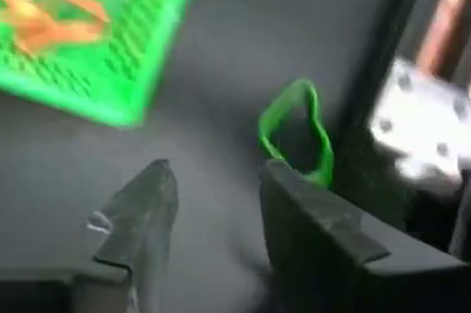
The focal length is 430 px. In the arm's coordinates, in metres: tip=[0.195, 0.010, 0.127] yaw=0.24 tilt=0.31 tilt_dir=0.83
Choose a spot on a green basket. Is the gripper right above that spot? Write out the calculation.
Green basket: at (93, 79)
Where the gripper would land: (138, 97)
Error right in the image ≈ -0.027 m
Error up in the image ≈ 0.014 m
Image right, in the arm's axes = (cos(yaw), sin(yaw)) = (cos(0.24), sin(0.24)) = (0.971, 0.238)
Image up, in the arm's axes = (-sin(yaw), cos(yaw)) = (-0.238, 0.971)
Move = error right · image right + error up · image up = -0.027 · (0.971, 0.238) + 0.014 · (-0.238, 0.971) = (-0.030, 0.007) m
Goal = tip + move = (0.195, 0.010) + (-0.030, 0.007) = (0.165, 0.017) m
Length of the move = √((-0.030)² + 0.007²) = 0.031 m
Lined up (within 0.02 m)? 0.031 ≥ 0.02, so no
